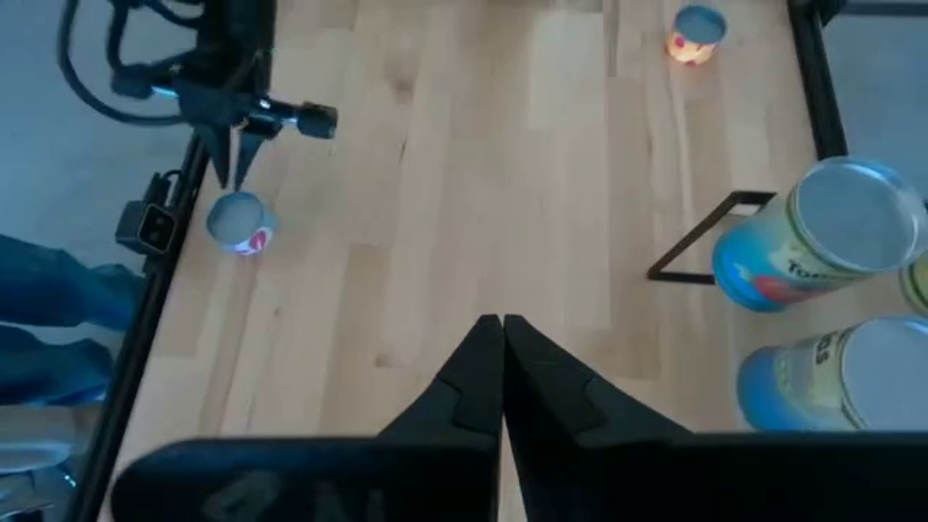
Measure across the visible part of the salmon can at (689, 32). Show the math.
Real size ≈ 5.7 cm
Opposite edges: (673, 26), (717, 44)
Apparent size = √((717 − 673)² + (44 − 26)²) = 48 px
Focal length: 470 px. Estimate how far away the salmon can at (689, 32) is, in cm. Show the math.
Depth = focal length × real size / apparent size = 470 × 5.7 / 48 = 55.8 cm
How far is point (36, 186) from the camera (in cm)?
148.4
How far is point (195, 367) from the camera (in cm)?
47.8
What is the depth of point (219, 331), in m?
0.490
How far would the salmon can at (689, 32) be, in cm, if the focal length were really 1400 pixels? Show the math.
Depth = focal length × real size / apparent size = 1400 × 5.7 / 48 = 166.2 cm
